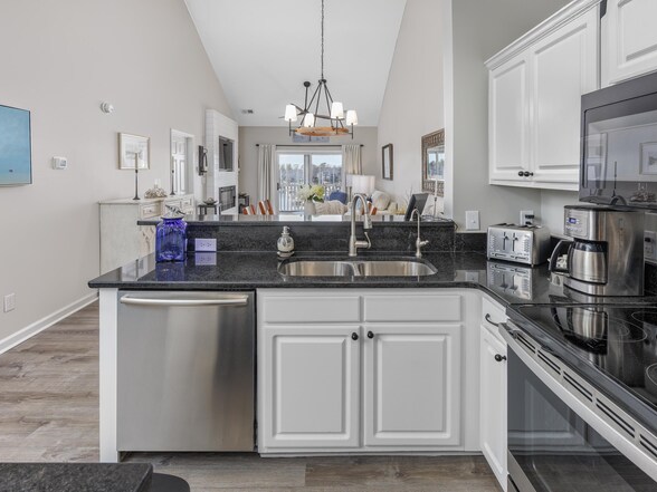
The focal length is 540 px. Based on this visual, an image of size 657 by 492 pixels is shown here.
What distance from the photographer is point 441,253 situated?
9.59 ft

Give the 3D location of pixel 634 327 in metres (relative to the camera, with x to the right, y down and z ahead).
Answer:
(0.89, 0.24, 1.55)

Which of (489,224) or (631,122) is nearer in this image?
(631,122)

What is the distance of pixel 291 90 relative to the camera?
10480 millimetres

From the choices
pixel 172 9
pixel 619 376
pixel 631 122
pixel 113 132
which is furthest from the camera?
pixel 172 9

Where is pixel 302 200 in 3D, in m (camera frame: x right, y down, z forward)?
(-0.33, -0.58, 6.83)

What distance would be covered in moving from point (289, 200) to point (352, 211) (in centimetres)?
968

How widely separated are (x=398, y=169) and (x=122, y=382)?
313 inches

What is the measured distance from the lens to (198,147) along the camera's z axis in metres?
9.17

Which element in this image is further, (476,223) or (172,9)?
(172,9)

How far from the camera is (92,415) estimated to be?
2.84 m

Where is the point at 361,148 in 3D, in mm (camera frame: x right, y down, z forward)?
(746, -2199, 12138)

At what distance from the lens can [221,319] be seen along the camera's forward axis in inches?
86.3

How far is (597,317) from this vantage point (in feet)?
5.48

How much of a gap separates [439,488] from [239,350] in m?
0.99

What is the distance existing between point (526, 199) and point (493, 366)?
1.17m

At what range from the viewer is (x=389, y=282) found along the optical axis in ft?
7.22

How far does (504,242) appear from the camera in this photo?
2658 millimetres

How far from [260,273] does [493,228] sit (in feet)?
3.96

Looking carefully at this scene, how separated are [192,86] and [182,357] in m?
7.32

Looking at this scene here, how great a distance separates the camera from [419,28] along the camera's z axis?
24.3 ft

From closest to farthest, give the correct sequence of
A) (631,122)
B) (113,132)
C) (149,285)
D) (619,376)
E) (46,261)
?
1. (619,376)
2. (631,122)
3. (149,285)
4. (46,261)
5. (113,132)

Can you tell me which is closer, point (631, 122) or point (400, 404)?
point (631, 122)
